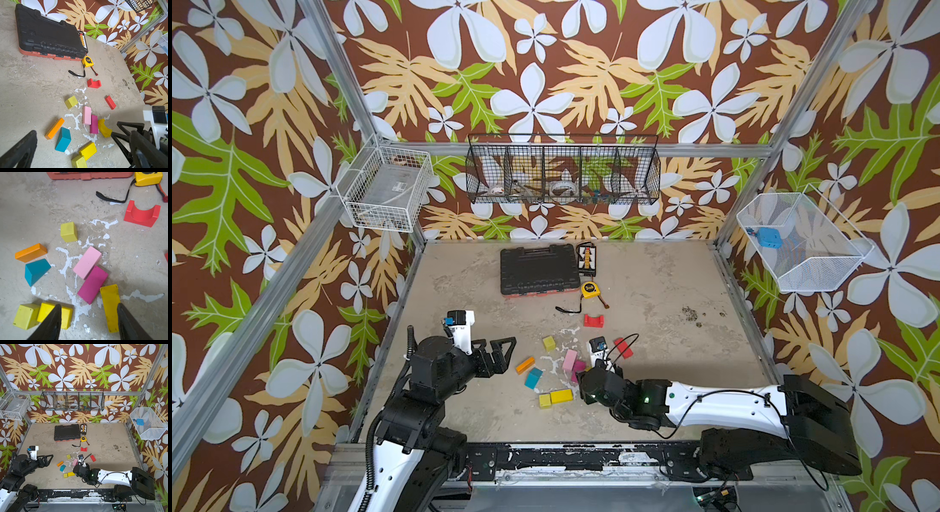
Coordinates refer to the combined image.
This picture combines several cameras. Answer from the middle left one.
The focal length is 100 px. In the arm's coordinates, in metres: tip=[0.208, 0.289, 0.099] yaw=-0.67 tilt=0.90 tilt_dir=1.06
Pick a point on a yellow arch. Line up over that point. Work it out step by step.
Yellow arch: at (110, 302)
Where the gripper would land: (97, 305)
Error right in the picture ≈ 0.023 m
Error up in the picture ≈ 0.004 m
Picture right, in the arm's axes = (cos(yaw), sin(yaw)) = (cos(-0.67), sin(-0.67)) = (0.784, -0.621)
Picture up, in the arm's axes = (-sin(yaw), cos(yaw)) = (0.621, 0.784)
Move = error right × picture right + error up × picture up = 0.023 × (0.784, -0.621) + 0.004 × (0.621, 0.784) = (0.021, -0.011) m
New position = tip + move = (0.208, 0.289) + (0.021, -0.011) = (0.229, 0.278) m
Distance to move = √(0.021² + (-0.011)²) = 0.024 m
Lined up to begin with (within 0.02 m)? 0.024 ≥ 0.02, so no
